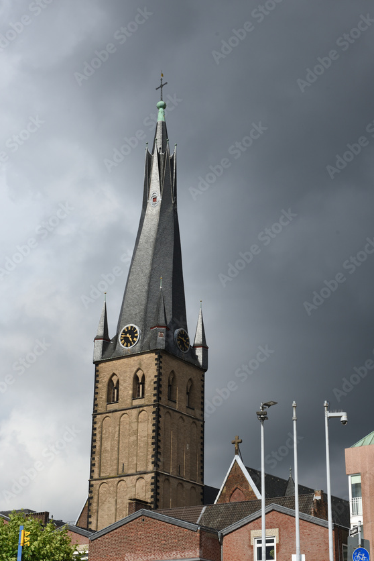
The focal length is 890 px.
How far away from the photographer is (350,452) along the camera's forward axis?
47.8 m

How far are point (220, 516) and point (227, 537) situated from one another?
6.94 metres

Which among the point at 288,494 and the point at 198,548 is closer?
the point at 198,548

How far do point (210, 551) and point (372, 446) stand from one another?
10.9m

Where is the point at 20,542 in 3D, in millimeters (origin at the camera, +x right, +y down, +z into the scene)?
(-6537, 10273, 34826)

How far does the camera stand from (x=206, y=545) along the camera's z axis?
49516 mm

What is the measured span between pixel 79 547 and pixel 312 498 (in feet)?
49.2

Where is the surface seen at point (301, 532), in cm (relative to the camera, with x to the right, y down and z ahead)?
(624, 1375, 4862)

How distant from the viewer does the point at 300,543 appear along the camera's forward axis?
1886 inches

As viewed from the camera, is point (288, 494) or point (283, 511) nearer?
point (283, 511)

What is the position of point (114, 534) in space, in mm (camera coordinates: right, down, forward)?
(-4330, 15101, 52871)

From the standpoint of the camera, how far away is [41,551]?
46.3 meters

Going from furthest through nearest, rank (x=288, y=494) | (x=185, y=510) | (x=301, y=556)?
(x=288, y=494), (x=185, y=510), (x=301, y=556)

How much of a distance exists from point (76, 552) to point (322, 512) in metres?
16.4

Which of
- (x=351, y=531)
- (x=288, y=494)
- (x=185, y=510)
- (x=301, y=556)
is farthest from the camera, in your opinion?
(x=288, y=494)

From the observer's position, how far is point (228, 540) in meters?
50.4

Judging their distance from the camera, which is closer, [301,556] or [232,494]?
[301,556]

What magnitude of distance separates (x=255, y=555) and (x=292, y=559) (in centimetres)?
229

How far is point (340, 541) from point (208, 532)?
7.30 m

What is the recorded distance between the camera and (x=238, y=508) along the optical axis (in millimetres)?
57602

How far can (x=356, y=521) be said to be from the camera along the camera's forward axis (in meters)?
47.2

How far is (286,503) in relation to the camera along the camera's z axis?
55.0 metres

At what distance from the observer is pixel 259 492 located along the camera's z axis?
75.4 meters
